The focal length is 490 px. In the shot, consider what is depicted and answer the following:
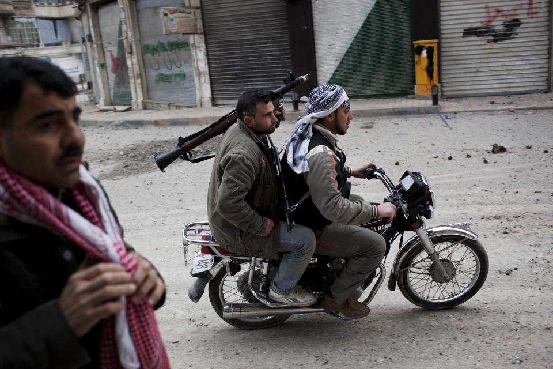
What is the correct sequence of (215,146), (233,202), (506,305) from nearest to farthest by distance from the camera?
(233,202) → (506,305) → (215,146)

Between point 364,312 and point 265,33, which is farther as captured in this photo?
point 265,33

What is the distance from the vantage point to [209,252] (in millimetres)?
3611

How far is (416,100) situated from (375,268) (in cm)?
1052

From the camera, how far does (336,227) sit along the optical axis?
3.43 m

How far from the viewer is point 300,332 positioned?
3834 millimetres

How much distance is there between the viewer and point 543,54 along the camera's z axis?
507 inches

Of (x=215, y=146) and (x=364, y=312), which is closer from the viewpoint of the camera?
(x=364, y=312)

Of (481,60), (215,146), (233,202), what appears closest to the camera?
(233,202)

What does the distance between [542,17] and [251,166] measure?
491 inches

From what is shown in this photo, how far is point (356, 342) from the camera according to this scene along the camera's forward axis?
3602mm

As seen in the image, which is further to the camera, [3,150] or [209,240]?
[209,240]

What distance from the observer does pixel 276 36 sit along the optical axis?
48.6 ft

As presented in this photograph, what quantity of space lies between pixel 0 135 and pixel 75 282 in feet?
1.33

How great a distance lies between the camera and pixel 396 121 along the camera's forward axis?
11.4m

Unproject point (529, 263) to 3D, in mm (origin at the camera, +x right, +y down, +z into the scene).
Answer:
(2315, 724, 4480)

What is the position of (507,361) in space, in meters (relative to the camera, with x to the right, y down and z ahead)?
(1.50, 1.15, 3.18)

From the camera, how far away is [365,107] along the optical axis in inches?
508

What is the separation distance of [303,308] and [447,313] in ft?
3.93

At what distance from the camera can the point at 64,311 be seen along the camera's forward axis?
1.20 metres

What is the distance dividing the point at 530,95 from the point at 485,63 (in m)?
1.44

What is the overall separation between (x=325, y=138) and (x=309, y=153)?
214mm

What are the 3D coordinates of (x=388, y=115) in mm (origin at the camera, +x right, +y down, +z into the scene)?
(2814, -1743, 12305)
